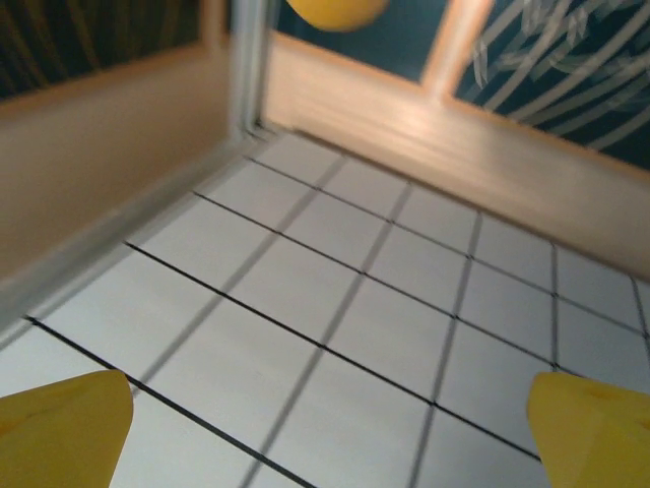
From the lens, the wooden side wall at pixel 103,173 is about 42 centimetres away.
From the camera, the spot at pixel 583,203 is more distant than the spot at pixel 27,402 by 43 centimetres.
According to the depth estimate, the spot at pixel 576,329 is 41 centimetres from the camera.
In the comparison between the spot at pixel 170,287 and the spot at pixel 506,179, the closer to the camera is the spot at pixel 170,287.
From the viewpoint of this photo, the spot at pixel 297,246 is 42 centimetres away.
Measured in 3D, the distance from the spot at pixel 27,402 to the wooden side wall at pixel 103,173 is 40 centimetres.
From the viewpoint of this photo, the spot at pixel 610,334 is 42 centimetres away.
